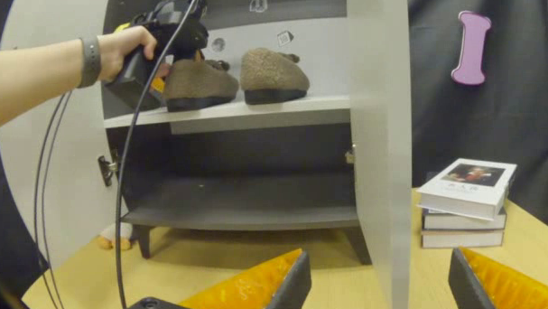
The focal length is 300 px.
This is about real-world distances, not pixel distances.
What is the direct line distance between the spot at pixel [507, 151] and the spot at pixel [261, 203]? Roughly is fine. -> 88 cm.
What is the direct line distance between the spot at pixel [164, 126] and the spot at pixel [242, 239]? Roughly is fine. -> 38 cm.
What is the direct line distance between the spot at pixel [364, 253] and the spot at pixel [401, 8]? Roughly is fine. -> 43 cm.
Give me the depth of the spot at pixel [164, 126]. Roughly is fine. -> 73 cm.
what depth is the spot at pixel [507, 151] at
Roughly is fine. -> 77 cm.
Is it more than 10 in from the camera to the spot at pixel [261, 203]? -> Yes.
